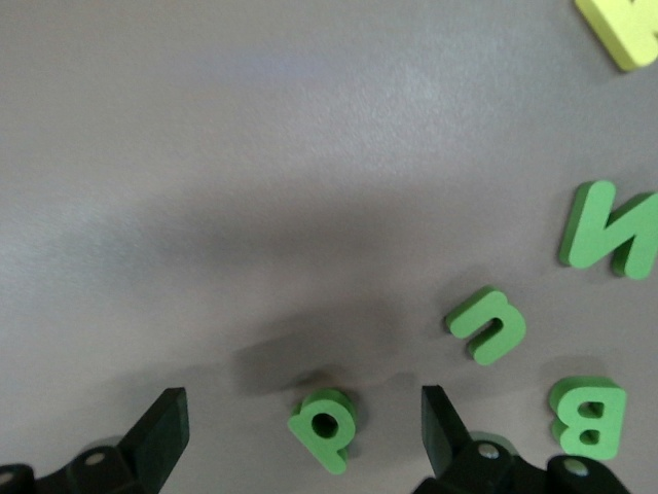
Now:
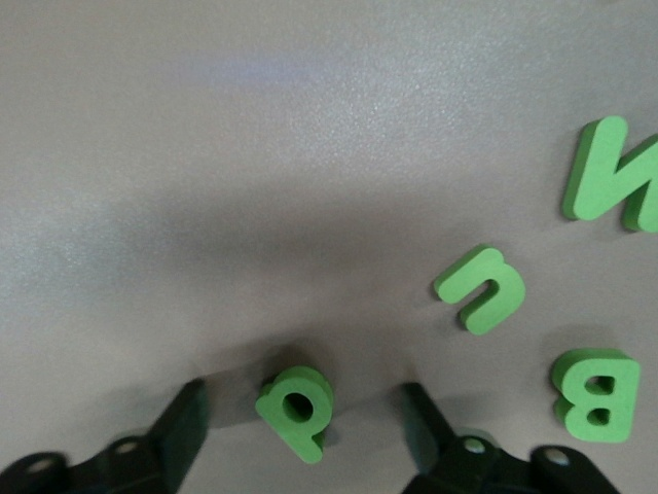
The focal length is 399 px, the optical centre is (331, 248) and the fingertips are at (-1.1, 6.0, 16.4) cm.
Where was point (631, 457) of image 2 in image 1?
[621, 472]
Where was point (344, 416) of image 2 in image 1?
[365, 432]
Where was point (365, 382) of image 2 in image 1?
[384, 402]
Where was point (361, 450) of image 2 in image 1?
[380, 462]
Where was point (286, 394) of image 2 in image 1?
[315, 414]
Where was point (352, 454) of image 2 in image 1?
[372, 466]
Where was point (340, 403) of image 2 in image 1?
[362, 421]
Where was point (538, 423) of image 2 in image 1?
[536, 441]
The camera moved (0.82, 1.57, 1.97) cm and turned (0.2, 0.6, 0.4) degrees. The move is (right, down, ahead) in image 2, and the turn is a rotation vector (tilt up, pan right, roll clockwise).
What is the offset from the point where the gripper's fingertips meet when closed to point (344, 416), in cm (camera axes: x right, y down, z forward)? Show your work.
In image 1: (365, 432)
Lens distortion: small
Without the rotation = (365, 432) rotated by (-0.2, -0.6, -0.4) degrees = (362, 433)
Disparity in x = 362 − 344 = 18 px
Pixels from centre = 362 − 331 = 31 px
Depth = (focal length × move right − pixels from centre × move ahead) / disparity = (399 × 0.82 − 31 × 1.97) / 18 = (327.18 − 61.07) / 18 = 266.11 / 18 = 14.8 cm
Right of the camera = (x − centre x) × depth / focal length = (344 − 331) × 14.8 / 399 = 0.5 cm
Down from the camera = (y − centre y) × depth / focal length = (416 − 248) × 14.8 / 399 = 6.2 cm
From the fingertips = (right, down, depth) − fingertips = (0.5, 6.2, 14.8) − (-1.1, 6.0, 16.4) = (1.6, 0.2, -1.6) cm
Between the fingers? yes
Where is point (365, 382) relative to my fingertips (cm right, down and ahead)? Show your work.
In image 1: (384, 402)
Lens distortion: small
Without the rotation = (384, 402) rotated by (-0.2, -0.6, -0.4) degrees = (381, 403)
Disparity in y = 403 − 382 = 21 px
Pixels from centre = 403 − 248 = 155 px
Depth = (focal length × move down − pixels from centre × move ahead) / disparity = (399 × 1.57 − 155 × 1.97) / 21 = (626.43 − 305.35) / 21 = 321.08 / 21 = 15.3 cm
Right of the camera = (x − centre x) × depth / focal length = (365 − 331) × 15.3 / 399 = 1.3 cm
Down from the camera = (y − centre y) × depth / focal length = (382 − 248) × 15.3 / 399 = 5.1 cm
From the fingertips = (right, down, depth) − fingertips = (1.3, 5.1, 15.3) − (-1.1, 6.0, 16.4) = (2.4, -0.9, -1.1) cm
Between the fingers? maybe
